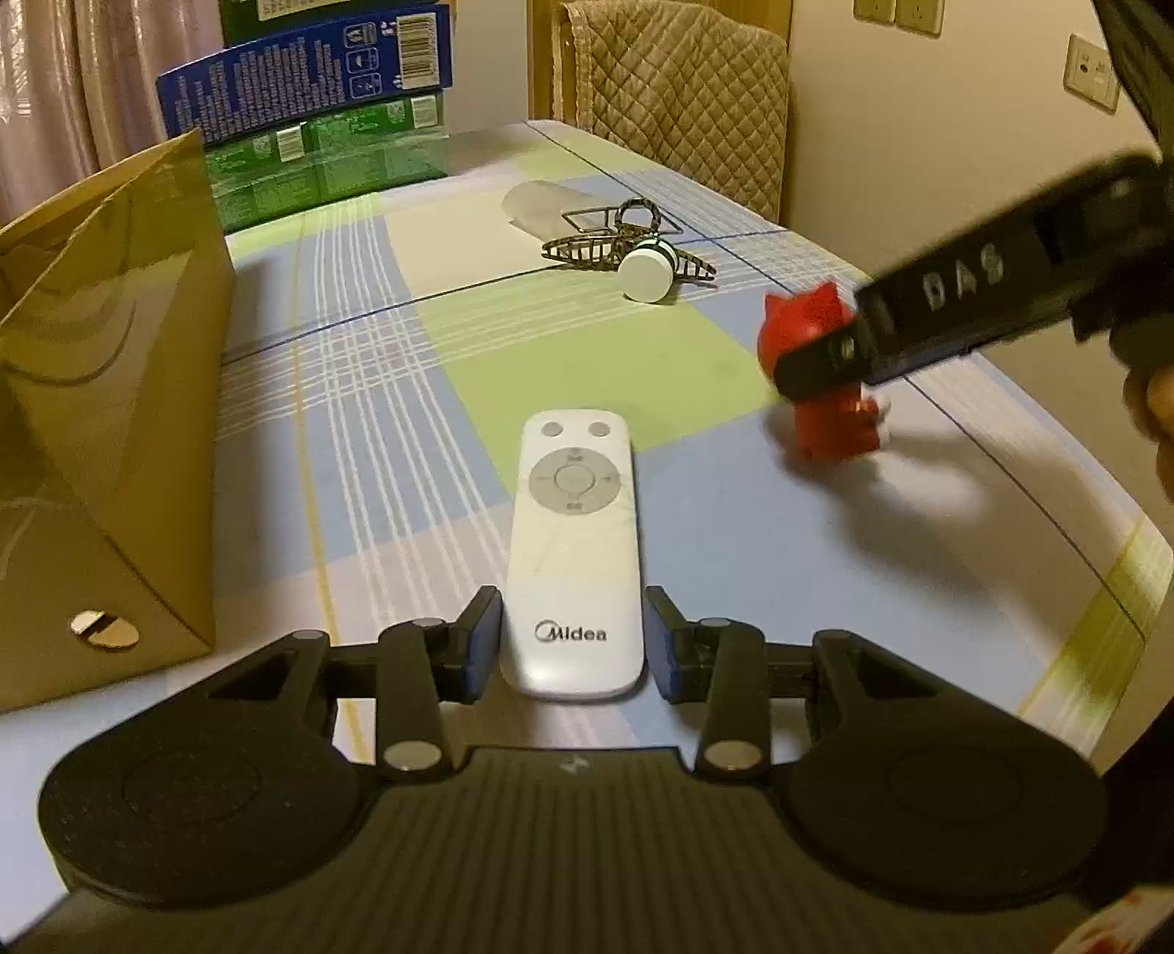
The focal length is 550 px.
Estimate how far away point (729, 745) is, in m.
0.062
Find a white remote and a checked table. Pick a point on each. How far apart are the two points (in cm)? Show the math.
White remote: at (577, 557), depth ≈ 17.0 cm
Checked table: at (456, 352), depth ≈ 27.7 cm
Gap in the image plane ≈ 10.8 cm
Depth gap = 27.7 - 17.0 = 10.7 cm
Total distance = √(gap in the image plane² + depth gap²) = √(10.8² + 10.7²) = 15.2 cm
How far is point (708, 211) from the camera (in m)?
0.426
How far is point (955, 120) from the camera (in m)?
0.539
